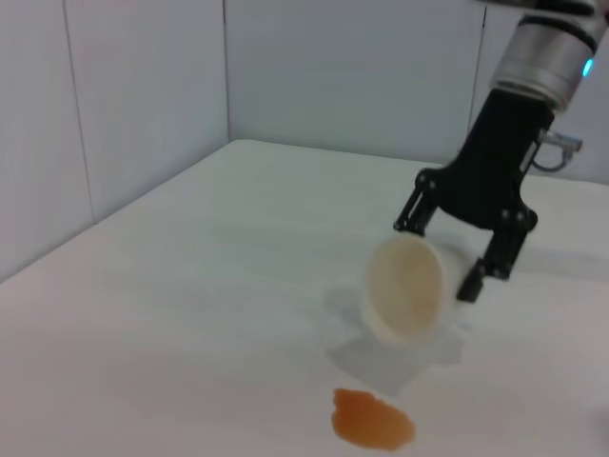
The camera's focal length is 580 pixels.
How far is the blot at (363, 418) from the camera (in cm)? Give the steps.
True size ≈ 5.5 cm
Edge pixels: (332, 414), (414, 427)
Apparent size = √((414 − 332)² + (427 − 414)²) = 83 px
Distance = focal length × true size ÷ apparent size = 580 × 5.5 ÷ 83 = 38.4 cm
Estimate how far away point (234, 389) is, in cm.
41.1
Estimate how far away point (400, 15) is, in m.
0.795
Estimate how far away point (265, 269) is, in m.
0.569
